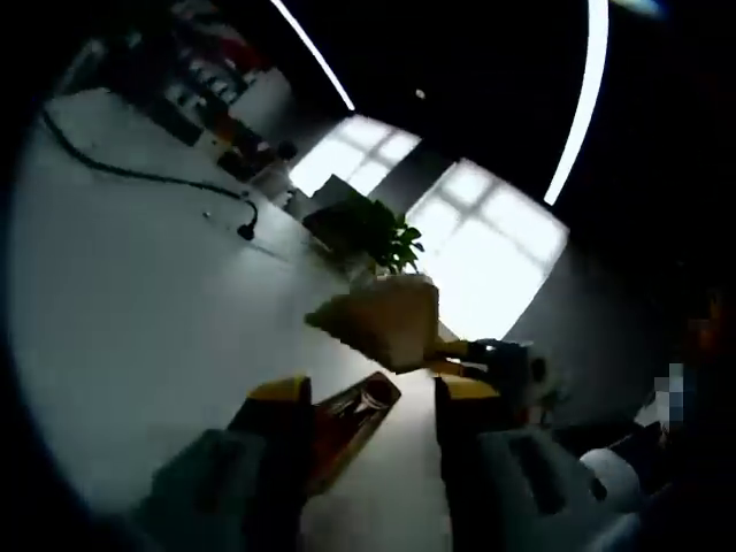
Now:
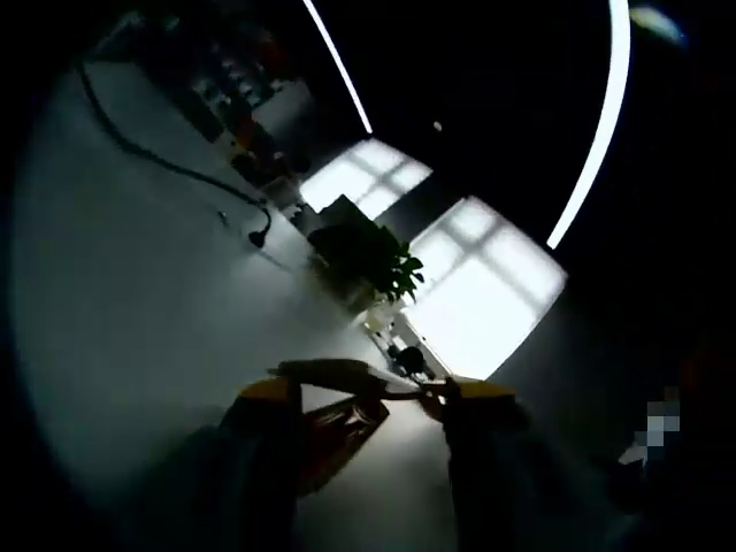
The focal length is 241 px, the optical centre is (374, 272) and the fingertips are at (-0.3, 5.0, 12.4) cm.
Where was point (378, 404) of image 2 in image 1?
[389, 385]
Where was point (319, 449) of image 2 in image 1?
[329, 441]
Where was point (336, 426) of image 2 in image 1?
[346, 414]
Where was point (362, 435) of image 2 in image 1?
[374, 420]
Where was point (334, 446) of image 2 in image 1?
[344, 438]
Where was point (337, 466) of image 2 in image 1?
[349, 459]
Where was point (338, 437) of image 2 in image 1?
[349, 427]
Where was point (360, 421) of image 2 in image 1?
[370, 407]
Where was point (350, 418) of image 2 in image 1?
[359, 405]
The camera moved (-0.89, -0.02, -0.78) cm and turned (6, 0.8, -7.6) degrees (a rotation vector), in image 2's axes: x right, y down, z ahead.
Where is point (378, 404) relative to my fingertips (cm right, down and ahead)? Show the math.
Same point in image 1: (389, 385)
Lens distortion: too large to triangulate
Depth ≈ 27.9 cm
Right of the camera ≈ 0.5 cm
Down from the camera ≈ 17.1 cm
Offset = (right, down, depth) − fingertips = (0.5, 17.1, 27.9) − (-0.3, 5.0, 12.4) = (0.8, 12.1, 15.5) cm
Between the fingers? no
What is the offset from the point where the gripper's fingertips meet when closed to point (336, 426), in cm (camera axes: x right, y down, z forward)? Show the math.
Same point in image 1: (346, 414)
Lens distortion: too large to triangulate
Depth ≈ 18.9 cm
Right of the camera ≈ -3.6 cm
Down from the camera ≈ 14.3 cm
Offset = (right, down, depth) − fingertips = (-3.6, 14.3, 18.9) − (-0.3, 5.0, 12.4) = (-3.3, 9.3, 6.5) cm
Between the fingers? no
